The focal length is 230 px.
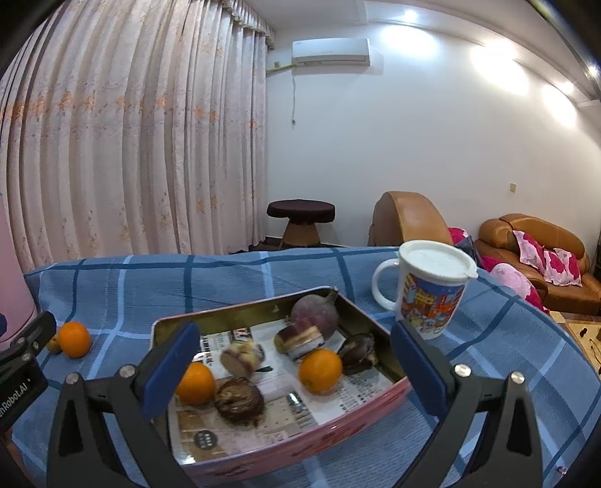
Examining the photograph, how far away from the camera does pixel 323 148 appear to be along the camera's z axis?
222.6cm

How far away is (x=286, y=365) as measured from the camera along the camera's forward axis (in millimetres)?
208

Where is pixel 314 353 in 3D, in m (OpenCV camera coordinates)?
(0.018, 0.082, 0.185)

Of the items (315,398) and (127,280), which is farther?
(127,280)

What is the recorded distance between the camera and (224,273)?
11.39 inches

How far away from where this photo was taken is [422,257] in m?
0.236

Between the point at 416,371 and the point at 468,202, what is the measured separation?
2633 millimetres

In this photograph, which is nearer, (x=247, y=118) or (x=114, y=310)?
(x=114, y=310)

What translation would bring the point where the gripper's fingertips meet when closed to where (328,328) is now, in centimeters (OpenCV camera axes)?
(3.5, 3.6, 9.4)

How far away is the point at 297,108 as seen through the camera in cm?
212.1

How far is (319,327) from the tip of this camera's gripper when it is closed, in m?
0.099

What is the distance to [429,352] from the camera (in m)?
0.074

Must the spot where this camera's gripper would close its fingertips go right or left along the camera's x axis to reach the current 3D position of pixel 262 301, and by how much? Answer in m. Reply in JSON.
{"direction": "left", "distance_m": 0.033}

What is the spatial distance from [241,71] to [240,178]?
1082 mm

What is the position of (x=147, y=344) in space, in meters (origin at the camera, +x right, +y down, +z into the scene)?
(-0.167, 0.101, 0.212)

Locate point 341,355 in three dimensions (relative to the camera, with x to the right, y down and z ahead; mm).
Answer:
(44, 91, 194)

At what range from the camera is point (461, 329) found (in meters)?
0.228

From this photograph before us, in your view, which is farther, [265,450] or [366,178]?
[366,178]

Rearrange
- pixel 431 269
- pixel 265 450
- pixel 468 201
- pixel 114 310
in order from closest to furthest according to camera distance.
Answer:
1. pixel 265 450
2. pixel 431 269
3. pixel 114 310
4. pixel 468 201

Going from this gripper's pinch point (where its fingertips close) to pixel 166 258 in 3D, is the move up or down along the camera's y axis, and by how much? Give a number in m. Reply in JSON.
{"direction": "up", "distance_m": 0.035}

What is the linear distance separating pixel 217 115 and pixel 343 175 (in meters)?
1.390

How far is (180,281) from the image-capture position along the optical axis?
0.273 m

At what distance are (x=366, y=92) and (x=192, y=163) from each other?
1838 millimetres

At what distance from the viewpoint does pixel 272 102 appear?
215.5 centimetres

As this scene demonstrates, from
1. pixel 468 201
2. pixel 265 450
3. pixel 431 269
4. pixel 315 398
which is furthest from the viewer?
pixel 468 201

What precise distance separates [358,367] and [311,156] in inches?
95.41

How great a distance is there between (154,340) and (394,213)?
1258mm
